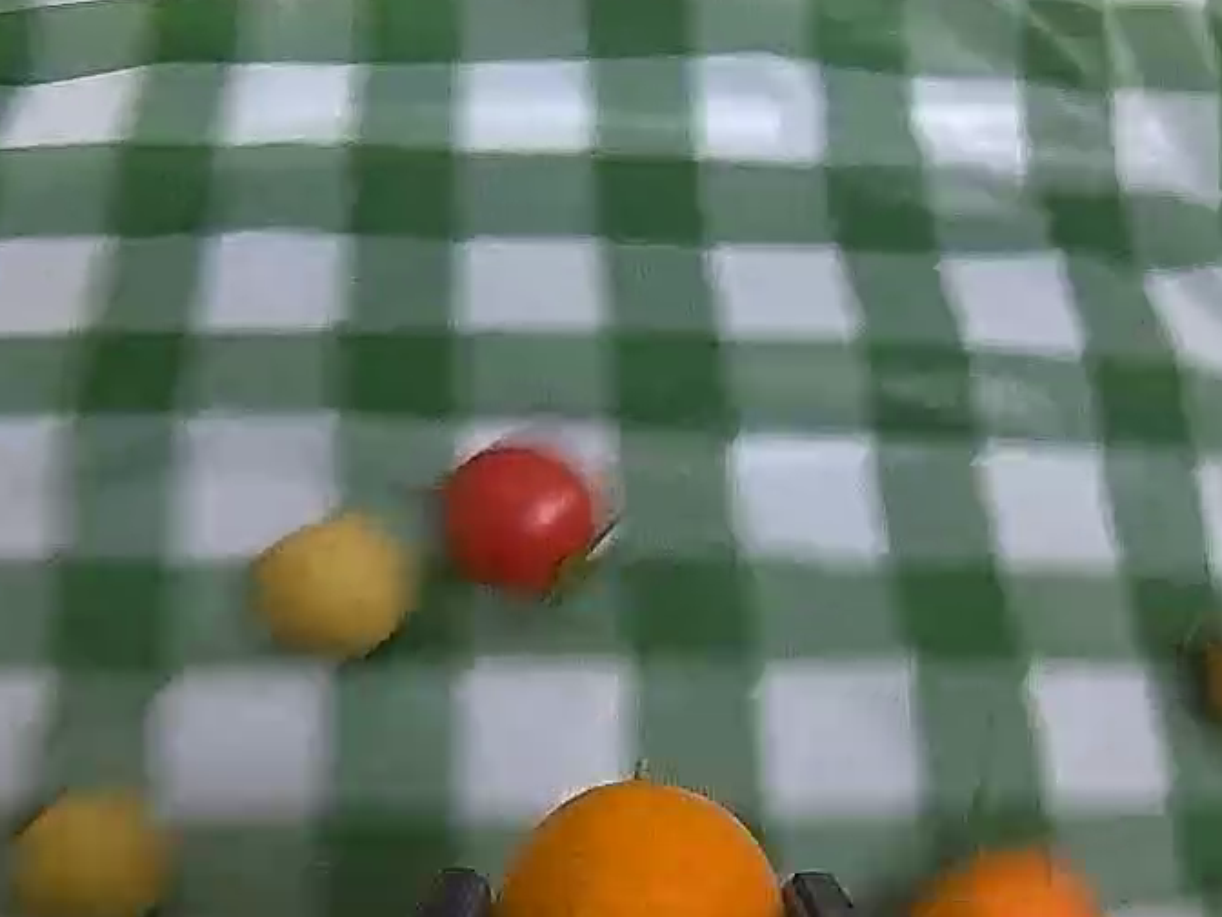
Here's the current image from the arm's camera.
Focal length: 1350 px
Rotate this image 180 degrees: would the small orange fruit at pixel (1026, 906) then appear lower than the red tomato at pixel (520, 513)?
no
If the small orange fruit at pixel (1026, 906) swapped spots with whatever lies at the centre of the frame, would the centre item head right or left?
right
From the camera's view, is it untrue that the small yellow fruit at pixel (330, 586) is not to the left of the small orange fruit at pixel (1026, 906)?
yes
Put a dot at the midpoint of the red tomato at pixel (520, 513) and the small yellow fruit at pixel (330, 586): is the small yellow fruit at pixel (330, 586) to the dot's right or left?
left
